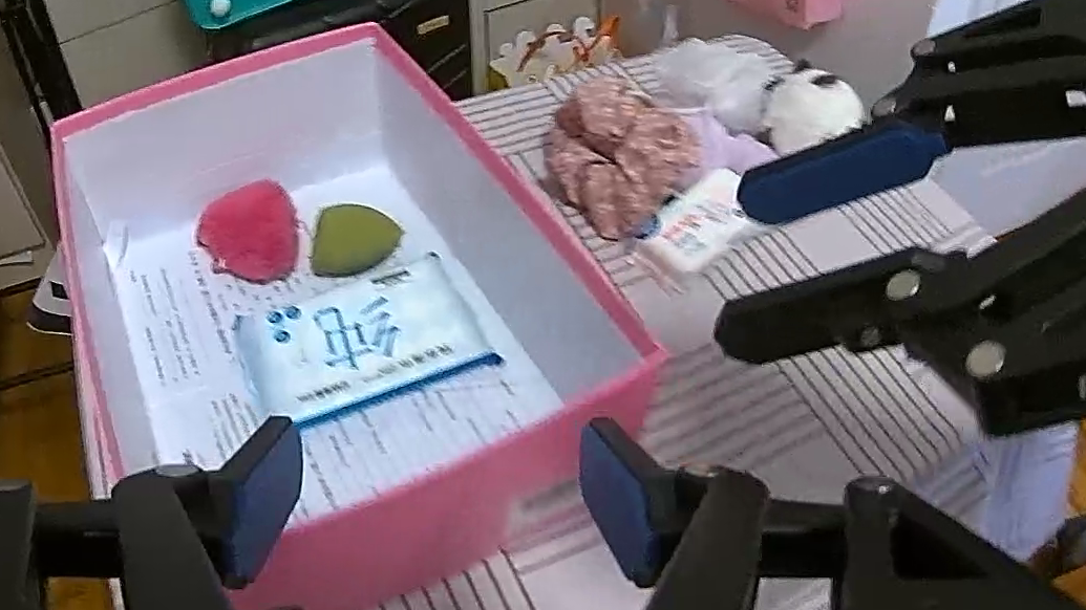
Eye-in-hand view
Operator: Suppose you tipped the photo onto its side so its top edge faced right. Which of the green egg-shaped sponge or the white wipes pack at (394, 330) would sit nearer the right edge?
Robot: The green egg-shaped sponge
Operator: If the items were numbered upward starting from the bottom of the picture, which of the green egg-shaped sponge or the white wipes pack gets the smaller number?
Robot: The white wipes pack
Operator: Which way should the camera pan to bring the green egg-shaped sponge to the middle of the frame: right or left?
Robot: Left
